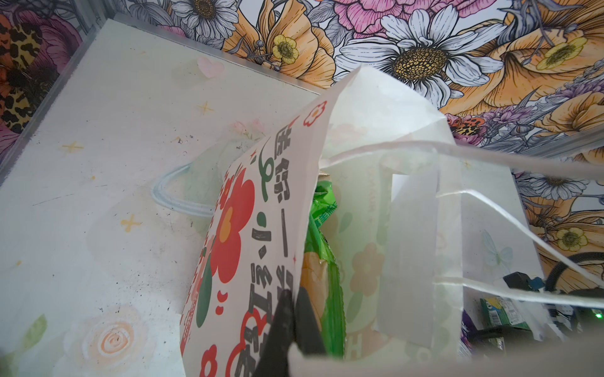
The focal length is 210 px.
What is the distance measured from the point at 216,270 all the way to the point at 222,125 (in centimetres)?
29.9

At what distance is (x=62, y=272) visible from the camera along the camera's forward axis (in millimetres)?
262

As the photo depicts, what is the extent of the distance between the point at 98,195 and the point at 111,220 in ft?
0.127

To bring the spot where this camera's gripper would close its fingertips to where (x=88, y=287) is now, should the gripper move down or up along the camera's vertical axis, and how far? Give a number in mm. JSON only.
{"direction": "down", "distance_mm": 74}

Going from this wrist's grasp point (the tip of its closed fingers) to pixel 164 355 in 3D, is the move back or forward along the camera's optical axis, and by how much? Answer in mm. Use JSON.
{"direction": "forward", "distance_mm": 174}

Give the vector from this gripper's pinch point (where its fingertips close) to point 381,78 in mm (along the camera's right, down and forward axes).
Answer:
(57, -114, 44)

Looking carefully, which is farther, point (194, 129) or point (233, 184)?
point (194, 129)

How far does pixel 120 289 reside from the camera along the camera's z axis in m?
0.275

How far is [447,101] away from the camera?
0.540 metres

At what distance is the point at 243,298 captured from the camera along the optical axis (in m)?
0.116

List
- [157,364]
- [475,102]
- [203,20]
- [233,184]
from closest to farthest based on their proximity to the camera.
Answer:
[233,184]
[157,364]
[203,20]
[475,102]

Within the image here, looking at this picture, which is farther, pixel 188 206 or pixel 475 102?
pixel 475 102

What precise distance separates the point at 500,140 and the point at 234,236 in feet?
2.827

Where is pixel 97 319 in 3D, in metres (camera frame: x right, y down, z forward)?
(-0.240, 0.158, 0.259)

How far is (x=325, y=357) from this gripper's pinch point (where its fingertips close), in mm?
35

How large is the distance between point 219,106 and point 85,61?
21.8 cm

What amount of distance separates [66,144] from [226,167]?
223 mm

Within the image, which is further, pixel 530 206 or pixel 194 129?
pixel 530 206

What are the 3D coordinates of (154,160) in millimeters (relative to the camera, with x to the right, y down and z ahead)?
(-223, -32, 339)

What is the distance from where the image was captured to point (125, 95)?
357 millimetres

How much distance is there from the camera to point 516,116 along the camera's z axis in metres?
0.561

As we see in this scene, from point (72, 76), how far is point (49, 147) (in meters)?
0.119

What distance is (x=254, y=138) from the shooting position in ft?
1.344

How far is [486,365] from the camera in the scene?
104 mm

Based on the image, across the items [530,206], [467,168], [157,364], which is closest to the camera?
[157,364]

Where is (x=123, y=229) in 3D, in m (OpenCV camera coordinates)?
(-0.238, 0.063, 0.296)

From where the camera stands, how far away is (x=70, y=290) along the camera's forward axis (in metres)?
0.260
